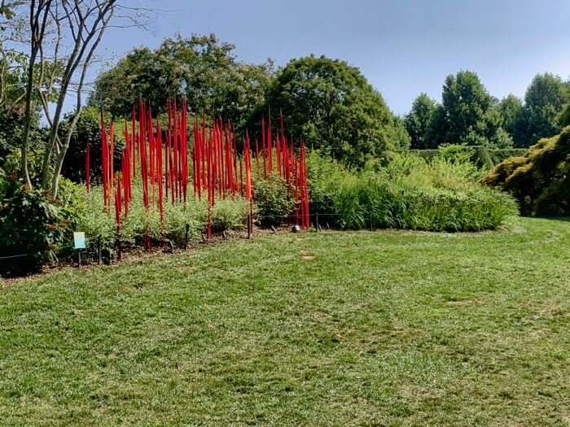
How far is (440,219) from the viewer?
9039 mm

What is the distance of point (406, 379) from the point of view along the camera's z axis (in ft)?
10.7

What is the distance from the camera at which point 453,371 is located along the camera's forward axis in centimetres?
338

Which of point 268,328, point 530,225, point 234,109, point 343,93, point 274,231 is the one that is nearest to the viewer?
point 268,328

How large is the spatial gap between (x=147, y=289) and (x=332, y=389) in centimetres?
239

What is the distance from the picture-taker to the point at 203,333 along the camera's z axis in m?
4.01

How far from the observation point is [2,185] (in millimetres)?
5148

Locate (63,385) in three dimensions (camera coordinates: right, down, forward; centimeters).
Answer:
(-132, 102, 312)

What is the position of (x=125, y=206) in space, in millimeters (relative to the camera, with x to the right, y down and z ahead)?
(-1788, -73, 5914)

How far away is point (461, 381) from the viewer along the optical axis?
322 centimetres

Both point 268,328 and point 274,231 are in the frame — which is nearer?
point 268,328

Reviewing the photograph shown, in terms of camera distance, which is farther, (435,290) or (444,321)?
(435,290)

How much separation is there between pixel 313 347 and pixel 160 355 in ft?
3.54

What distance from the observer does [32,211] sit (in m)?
5.05

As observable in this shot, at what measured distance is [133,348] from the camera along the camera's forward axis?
3688 millimetres

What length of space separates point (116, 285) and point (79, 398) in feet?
6.60

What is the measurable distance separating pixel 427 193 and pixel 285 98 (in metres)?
5.87

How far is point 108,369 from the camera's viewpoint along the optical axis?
11.0ft

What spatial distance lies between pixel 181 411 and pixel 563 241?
7865 millimetres

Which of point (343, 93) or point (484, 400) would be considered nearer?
point (484, 400)

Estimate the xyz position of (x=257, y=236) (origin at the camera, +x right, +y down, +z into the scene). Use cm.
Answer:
(-38, 32, 735)

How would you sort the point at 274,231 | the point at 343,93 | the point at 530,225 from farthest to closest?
the point at 343,93
the point at 530,225
the point at 274,231

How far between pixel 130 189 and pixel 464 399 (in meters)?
4.91
